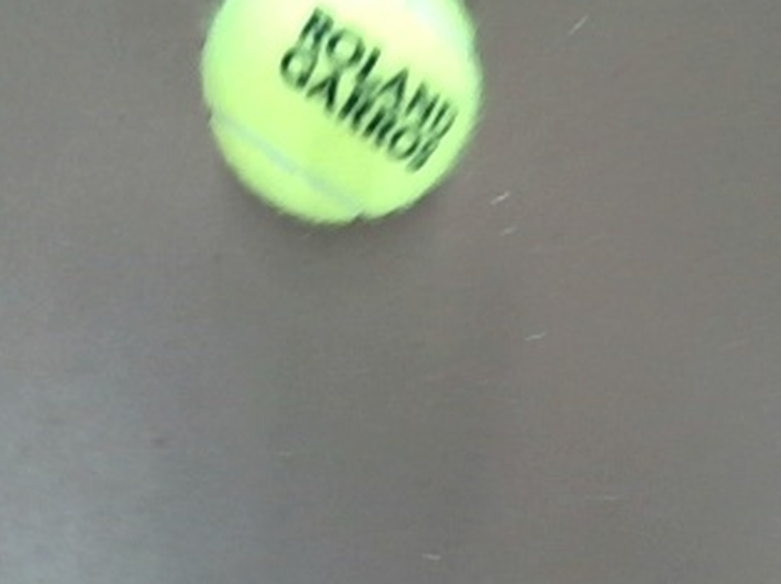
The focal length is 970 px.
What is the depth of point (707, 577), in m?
0.351
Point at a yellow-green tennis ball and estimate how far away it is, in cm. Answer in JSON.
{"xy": [339, 70], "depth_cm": 21.2}
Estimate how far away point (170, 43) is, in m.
0.264
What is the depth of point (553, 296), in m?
0.304
